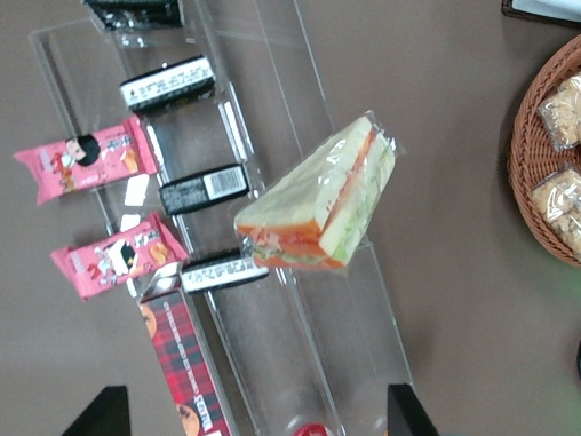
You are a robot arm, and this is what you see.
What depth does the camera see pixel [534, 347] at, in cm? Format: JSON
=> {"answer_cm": 59}
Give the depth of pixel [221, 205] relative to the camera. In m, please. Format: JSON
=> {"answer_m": 0.51}
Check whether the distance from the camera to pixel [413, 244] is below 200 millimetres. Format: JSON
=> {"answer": false}
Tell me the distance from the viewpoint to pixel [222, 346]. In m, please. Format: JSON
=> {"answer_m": 0.51}
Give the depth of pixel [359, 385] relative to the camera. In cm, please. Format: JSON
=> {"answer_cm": 55}
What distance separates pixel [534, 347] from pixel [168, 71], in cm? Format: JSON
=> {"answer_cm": 57}
